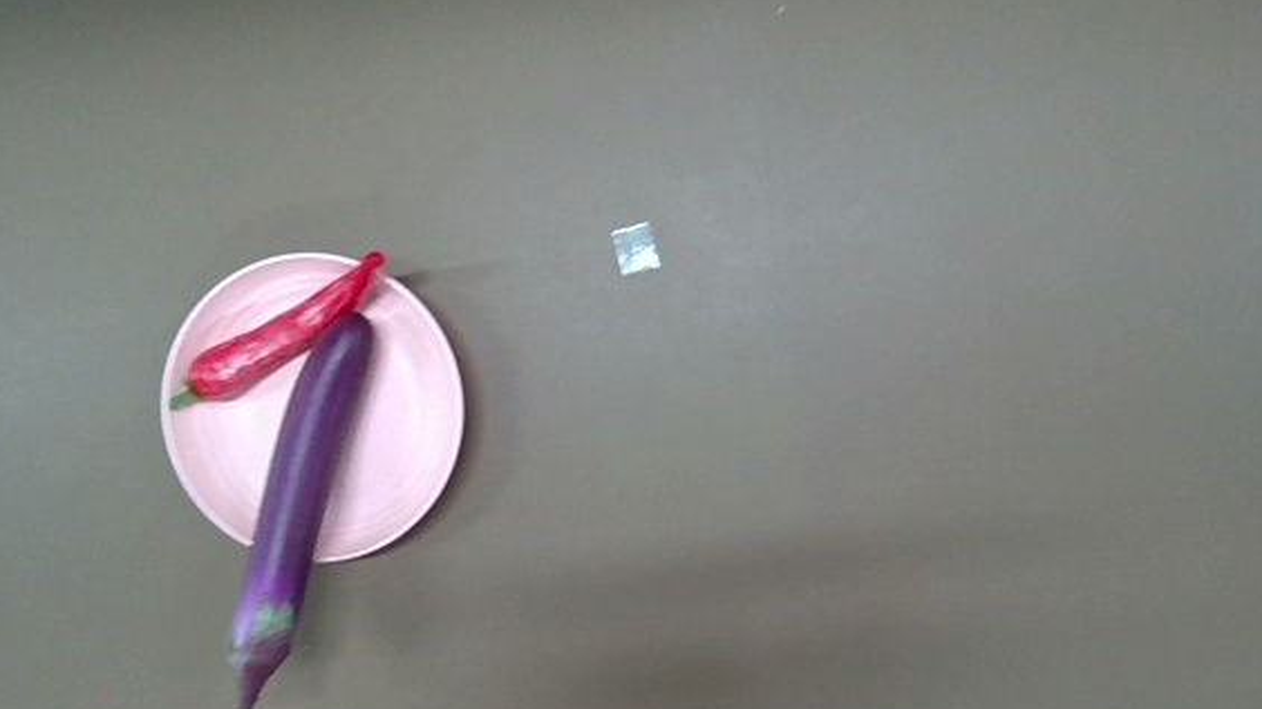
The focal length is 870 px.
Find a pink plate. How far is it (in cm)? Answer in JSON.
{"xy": [401, 455], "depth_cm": 56.6}
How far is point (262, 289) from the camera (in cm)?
56.1
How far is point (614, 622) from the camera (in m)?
0.570
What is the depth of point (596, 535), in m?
0.569
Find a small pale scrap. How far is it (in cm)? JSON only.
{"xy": [634, 242], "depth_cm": 55.6}
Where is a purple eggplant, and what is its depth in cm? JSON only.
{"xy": [316, 421], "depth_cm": 53.0}
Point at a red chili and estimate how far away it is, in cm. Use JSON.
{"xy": [231, 365], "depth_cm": 55.3}
